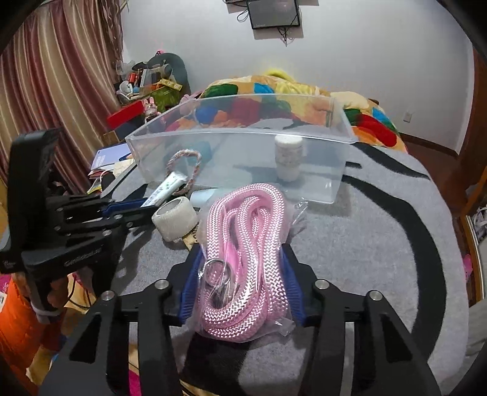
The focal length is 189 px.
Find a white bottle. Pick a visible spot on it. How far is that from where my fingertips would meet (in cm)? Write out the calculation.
Where the fingertips would meet: pixel (240, 254), depth ≈ 12.9 cm
White bottle: pixel (288, 158), depth ≈ 15.6 cm
Forward = object depth - fingertip depth = 15.6 - 12.9 = 2.7 cm
Right of the fingertips ≈ 4.1 cm
Down from the fingertips ≈ -7.4 cm
Total distance = √(forward² + right² + down²) = √(2.7² + 4.1² + (-7.4)²) = 8.9 cm
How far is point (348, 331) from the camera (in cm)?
8.6
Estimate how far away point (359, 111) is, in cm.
54.9
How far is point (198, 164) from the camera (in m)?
0.196
